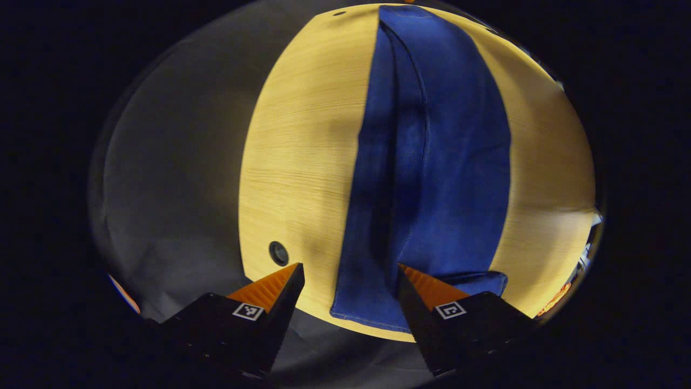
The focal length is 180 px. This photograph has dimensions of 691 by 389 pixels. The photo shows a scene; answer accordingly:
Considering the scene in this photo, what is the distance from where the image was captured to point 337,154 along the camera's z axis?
8.70 inches

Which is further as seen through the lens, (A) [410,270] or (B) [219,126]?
(B) [219,126]

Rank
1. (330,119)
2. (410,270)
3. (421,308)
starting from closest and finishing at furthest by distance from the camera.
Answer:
(421,308), (410,270), (330,119)

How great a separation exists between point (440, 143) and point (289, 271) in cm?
19.7

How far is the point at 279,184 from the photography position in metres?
0.279

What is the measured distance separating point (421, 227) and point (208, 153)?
36.9 centimetres

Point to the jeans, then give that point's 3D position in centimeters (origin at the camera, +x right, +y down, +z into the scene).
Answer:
[432, 162], at (8.6, -3.9, 15.1)

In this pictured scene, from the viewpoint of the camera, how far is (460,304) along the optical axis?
6.3 centimetres

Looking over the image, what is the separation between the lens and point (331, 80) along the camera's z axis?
0.218 meters

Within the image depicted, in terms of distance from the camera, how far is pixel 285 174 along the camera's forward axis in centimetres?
27.1

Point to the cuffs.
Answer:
[372,313]

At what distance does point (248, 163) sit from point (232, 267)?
28.8 centimetres

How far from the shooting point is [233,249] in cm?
33.3

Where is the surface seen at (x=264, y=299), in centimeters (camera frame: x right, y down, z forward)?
(-5.2, 7.4, 8.4)

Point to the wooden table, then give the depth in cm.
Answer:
(302, 151), 25.0 cm

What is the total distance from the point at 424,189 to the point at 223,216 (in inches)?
14.77

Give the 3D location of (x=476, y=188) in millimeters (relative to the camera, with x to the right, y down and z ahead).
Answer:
(130, -10, 135)

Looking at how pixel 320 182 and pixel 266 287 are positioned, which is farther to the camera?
pixel 320 182

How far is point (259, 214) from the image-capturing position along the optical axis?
0.315 metres

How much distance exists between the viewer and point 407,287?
0.109m
